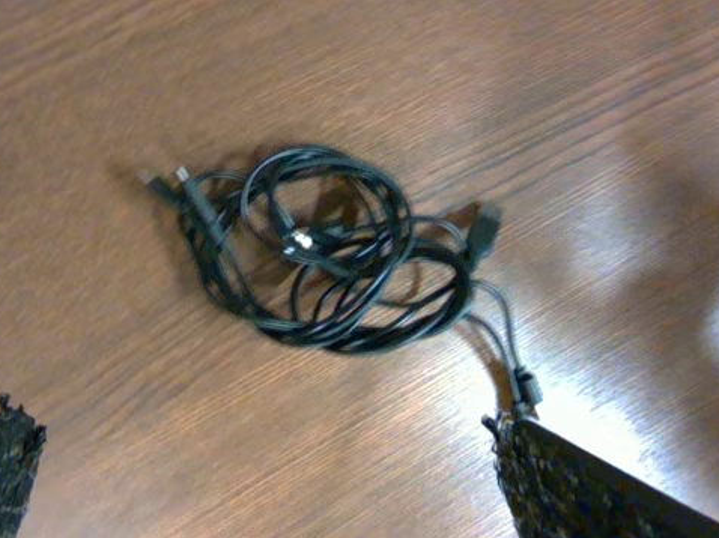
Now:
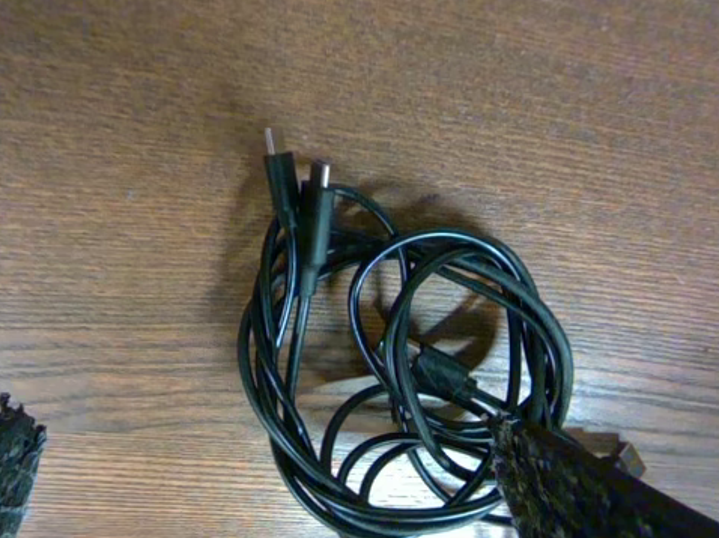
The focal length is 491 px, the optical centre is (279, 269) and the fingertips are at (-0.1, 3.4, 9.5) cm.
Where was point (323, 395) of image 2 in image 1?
[282, 294]
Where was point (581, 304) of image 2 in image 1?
[391, 144]
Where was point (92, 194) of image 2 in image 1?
[79, 271]
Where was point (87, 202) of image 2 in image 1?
[79, 276]
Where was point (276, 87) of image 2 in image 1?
[134, 152]
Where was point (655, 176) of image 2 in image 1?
[372, 52]
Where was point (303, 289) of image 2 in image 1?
[218, 241]
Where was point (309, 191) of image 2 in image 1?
[181, 191]
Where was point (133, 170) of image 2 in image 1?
[92, 244]
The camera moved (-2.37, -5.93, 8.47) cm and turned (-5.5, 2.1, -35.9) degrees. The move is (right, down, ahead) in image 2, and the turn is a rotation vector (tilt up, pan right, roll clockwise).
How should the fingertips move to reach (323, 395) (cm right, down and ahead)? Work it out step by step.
Same point in image 1: (282, 294)
Lens distortion: small
With the camera's turn undone = (282, 294) rotated by (5.5, -2.1, 35.9) degrees = (264, 241)
Disparity in y = 241 - 395 = -154 px
Pixels from centre = 241 - 269 = -28 px
Depth = (focal length * move down - pixels from centre * move ahead) / disparity = (491 * (-5.93) - (-28) * 8.47) / (-154) = (-2911.63 - (-237.16)) / (-154) = -2674.47 / (-154) = 17.4 cm
Right of the camera = (x - centre x) * depth / focal length = (323 - 279) * 17.4 / 491 = 1.6 cm
Down from the camera = (y - centre y) * depth / focal length = (395 - 269) * 17.4 / 491 = 4.5 cm
Offset = (right, down, depth) - fingertips = (1.6, 4.5, 17.4) - (-0.1, 3.4, 9.5) = (1.7, 1.1, 7.9) cm
Between the fingers? no
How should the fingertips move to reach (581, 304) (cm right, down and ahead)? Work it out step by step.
Same point in image 1: (391, 144)
Lens distortion: small
With the camera's turn undone = (391, 144) rotated by (5.5, -2.1, 35.9) degrees = (442, 183)
Disparity in x = 442 - 581 = -139 px
Pixels from centre = 442 - 279 = 163 px
Depth = (focal length * move right - pixels from centre * move ahead) / disparity = (491 * (-2.37) - 163 * 8.47) / (-139) = (-1163.67 - 1380.61) / (-139) = -2544.28 / (-139) = 18.3 cm
Right of the camera = (x - centre x) * depth / focal length = (581 - 279) * 18.3 / 491 = 11.3 cm
Down from the camera = (y - centre y) * depth / focal length = (304 - 269) * 18.3 / 491 = 1.3 cm
Offset = (right, down, depth) - fingertips = (11.3, 1.3, 18.3) - (-0.1, 3.4, 9.5) = (11.4, -2.1, 8.8) cm
Between the fingers? no
